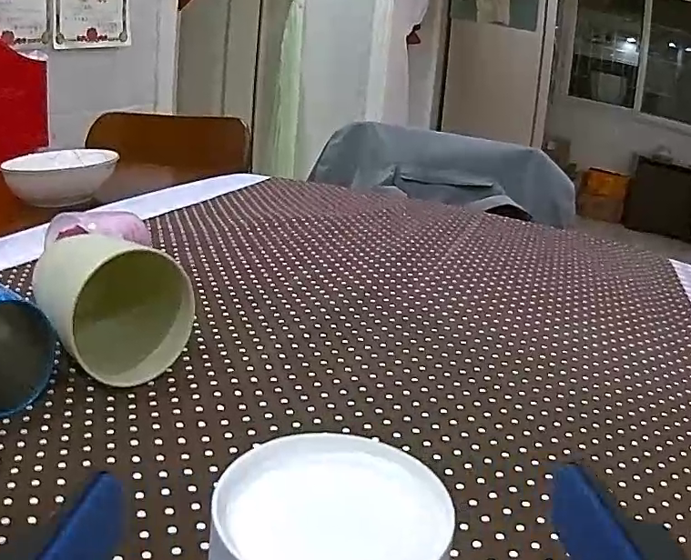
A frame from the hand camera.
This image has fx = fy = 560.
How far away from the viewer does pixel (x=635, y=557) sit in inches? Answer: roughly 3.1 in
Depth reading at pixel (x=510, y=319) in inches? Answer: roughly 17.1 in
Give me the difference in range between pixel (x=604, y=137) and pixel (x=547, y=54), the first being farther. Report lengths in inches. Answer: roughly 42.4 in
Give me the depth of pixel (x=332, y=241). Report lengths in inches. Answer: roughly 23.0 in
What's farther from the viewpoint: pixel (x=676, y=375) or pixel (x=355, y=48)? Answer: pixel (x=355, y=48)
